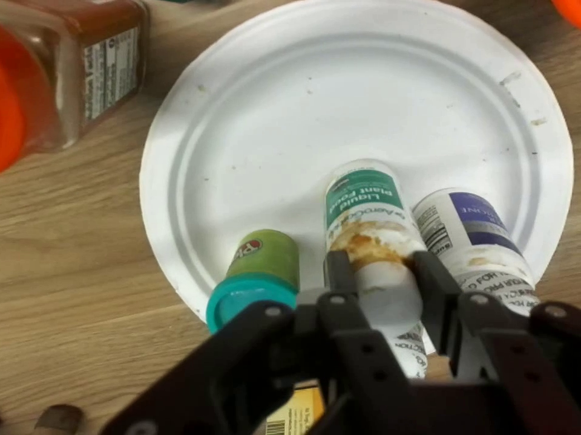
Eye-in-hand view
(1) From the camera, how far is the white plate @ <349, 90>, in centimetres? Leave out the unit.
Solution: 21.3
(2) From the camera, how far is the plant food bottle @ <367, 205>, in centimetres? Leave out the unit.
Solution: 18.4
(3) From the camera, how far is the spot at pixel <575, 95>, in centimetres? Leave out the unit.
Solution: 21.1
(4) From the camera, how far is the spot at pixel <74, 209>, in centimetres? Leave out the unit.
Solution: 25.8
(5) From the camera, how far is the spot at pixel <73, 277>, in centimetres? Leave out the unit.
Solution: 28.4
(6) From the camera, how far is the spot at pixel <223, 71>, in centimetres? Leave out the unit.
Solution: 19.4
